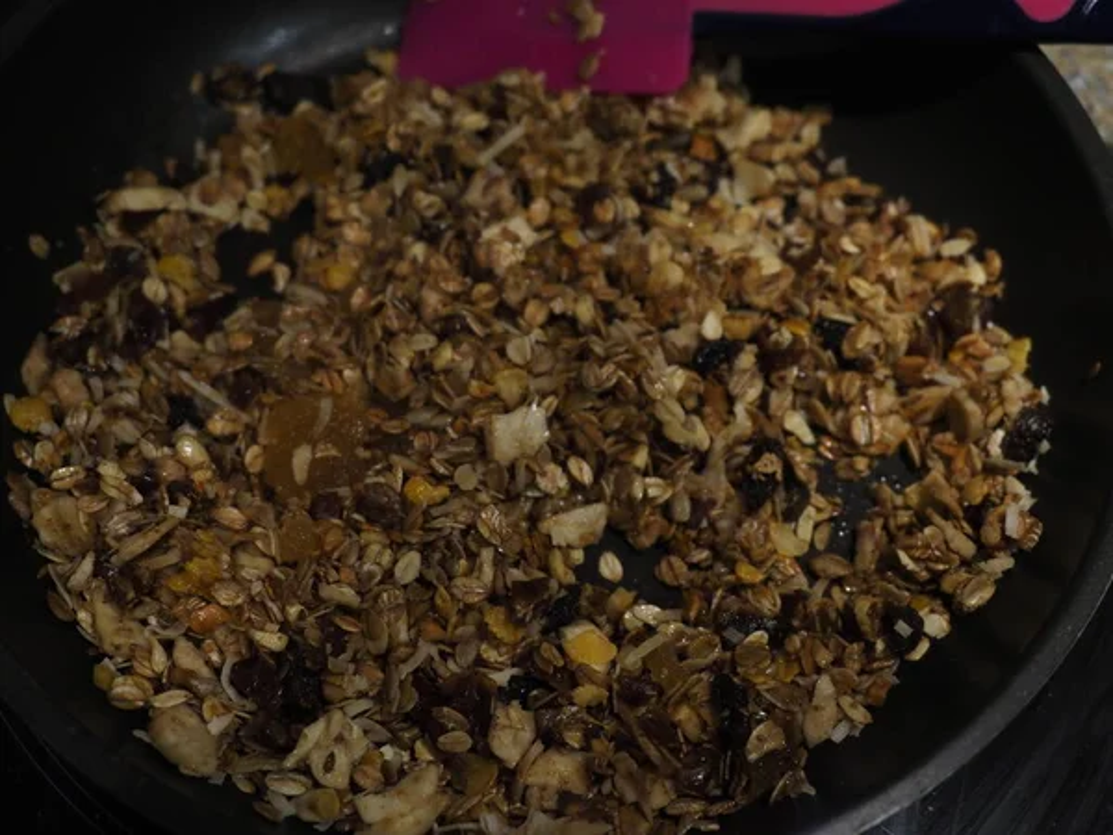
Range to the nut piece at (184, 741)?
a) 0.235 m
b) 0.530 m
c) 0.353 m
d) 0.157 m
c
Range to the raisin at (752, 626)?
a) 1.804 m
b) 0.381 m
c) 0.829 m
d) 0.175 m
b
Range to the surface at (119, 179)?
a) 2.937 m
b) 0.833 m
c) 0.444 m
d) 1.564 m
c
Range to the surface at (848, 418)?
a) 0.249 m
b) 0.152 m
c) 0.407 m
c
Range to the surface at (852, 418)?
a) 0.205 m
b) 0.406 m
b
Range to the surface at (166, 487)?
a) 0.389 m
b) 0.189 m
a
